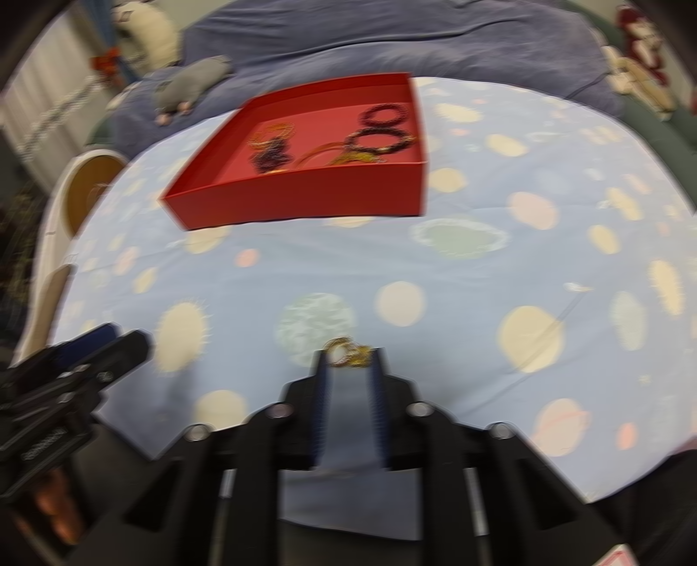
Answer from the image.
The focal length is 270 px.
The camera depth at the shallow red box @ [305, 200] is 19.9 cm.
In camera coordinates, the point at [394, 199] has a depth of 18.5 cm.
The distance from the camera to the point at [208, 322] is 18.6 cm.
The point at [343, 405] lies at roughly 14.1 cm from the camera.
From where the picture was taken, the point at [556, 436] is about 10.3 cm away.
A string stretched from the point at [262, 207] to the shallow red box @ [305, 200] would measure 4.0 cm.
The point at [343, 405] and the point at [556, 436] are 12.8 cm apart.
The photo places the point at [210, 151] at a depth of 26.4 cm.
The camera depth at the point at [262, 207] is 21.0 cm.
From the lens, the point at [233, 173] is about 28.4 cm away.
